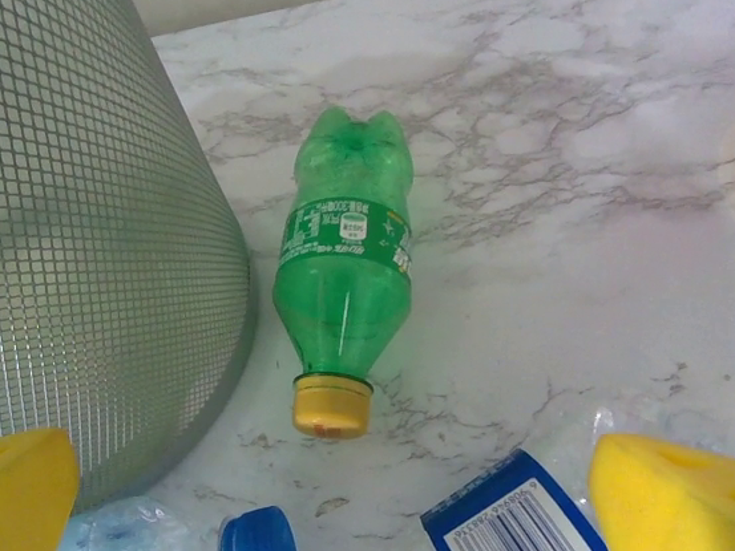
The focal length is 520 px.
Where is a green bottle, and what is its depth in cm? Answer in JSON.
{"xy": [343, 276], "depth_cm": 21.1}
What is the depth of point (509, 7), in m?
0.379
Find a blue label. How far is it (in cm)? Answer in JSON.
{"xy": [511, 522], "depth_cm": 15.1}
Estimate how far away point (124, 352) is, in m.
0.190
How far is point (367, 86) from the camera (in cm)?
36.3
